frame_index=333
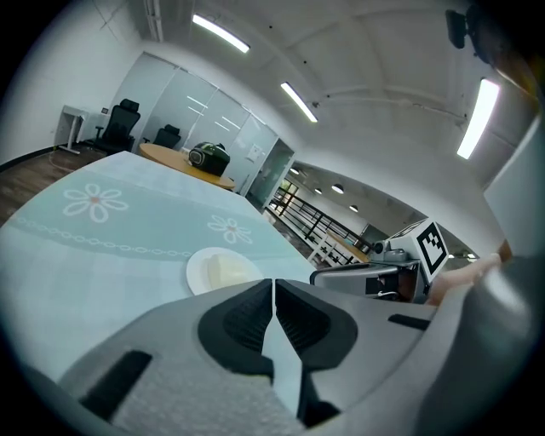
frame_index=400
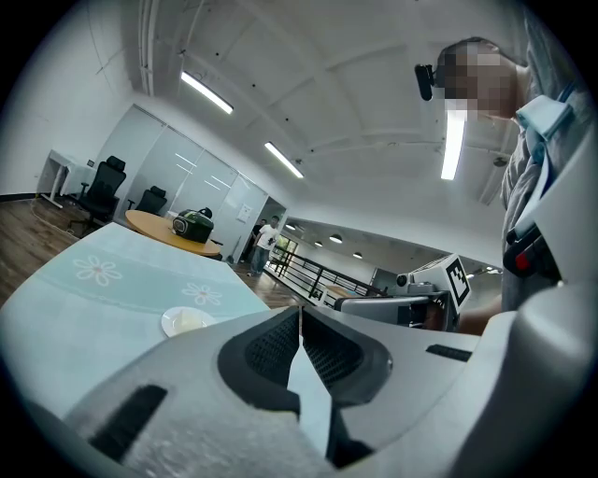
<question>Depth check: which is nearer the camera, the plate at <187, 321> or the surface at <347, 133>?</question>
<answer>The plate at <187, 321>, by the look of it.</answer>
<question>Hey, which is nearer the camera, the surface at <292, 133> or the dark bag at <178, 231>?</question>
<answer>the dark bag at <178, 231></answer>
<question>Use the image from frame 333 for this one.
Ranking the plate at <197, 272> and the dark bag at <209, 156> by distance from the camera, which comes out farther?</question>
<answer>Probably the dark bag.</answer>
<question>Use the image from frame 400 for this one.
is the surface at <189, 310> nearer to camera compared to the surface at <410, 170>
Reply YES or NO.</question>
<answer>YES</answer>
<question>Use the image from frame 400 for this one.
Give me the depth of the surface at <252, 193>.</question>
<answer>3.81 m, roughly.</answer>
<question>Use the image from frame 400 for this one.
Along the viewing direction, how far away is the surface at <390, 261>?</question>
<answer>3.75 m, roughly.</answer>
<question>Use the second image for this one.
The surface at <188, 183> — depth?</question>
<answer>It's roughly 2.58 m from the lens.</answer>
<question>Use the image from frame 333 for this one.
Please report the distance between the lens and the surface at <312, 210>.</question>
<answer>The camera is 3.91 m from the surface at <312, 210>.</answer>
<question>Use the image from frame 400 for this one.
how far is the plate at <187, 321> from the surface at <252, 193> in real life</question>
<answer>3.96 m or so.</answer>
